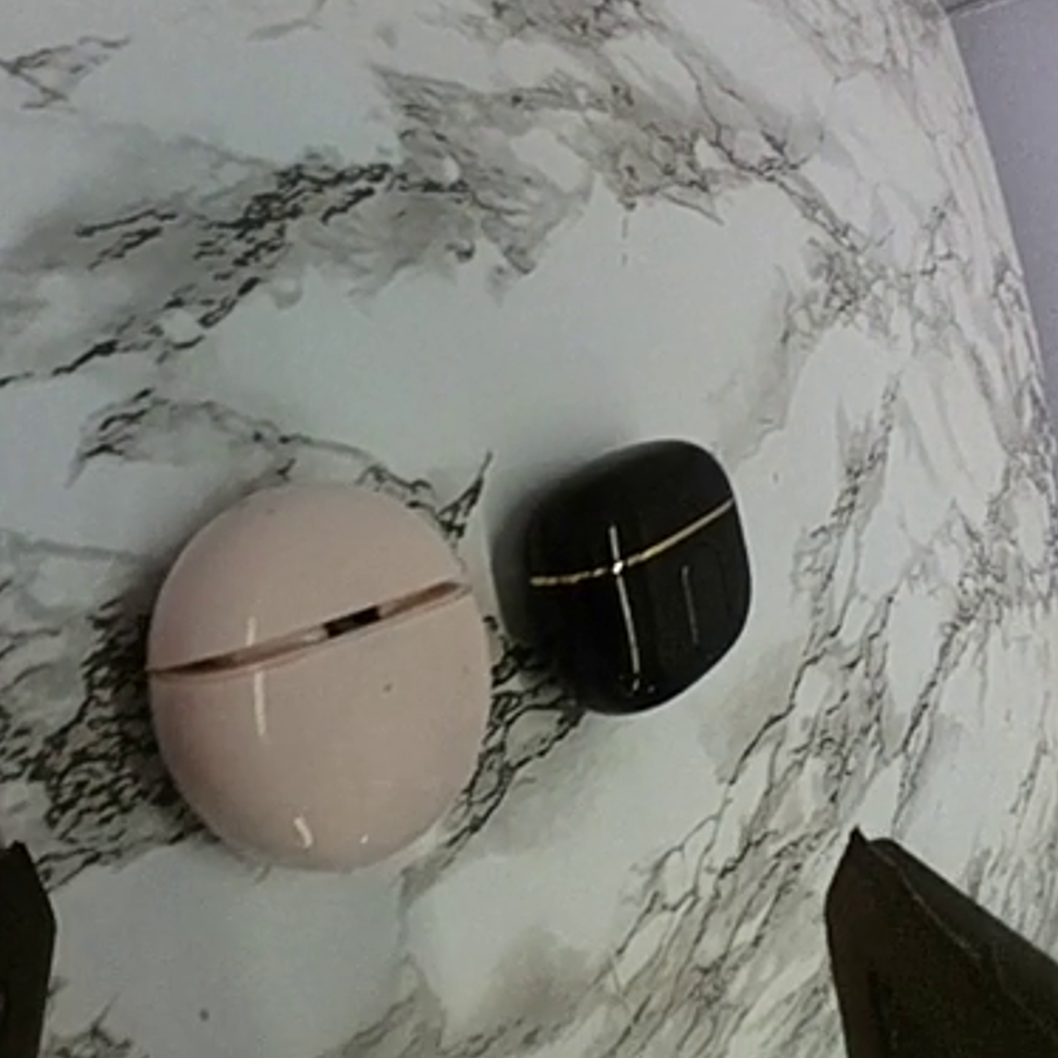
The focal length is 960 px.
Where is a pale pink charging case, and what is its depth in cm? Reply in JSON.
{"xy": [321, 637], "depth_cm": 11.0}
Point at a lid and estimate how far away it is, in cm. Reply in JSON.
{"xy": [304, 555], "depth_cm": 11.1}
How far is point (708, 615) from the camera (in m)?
0.162
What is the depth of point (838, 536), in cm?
26.2
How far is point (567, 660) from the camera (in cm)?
15.4
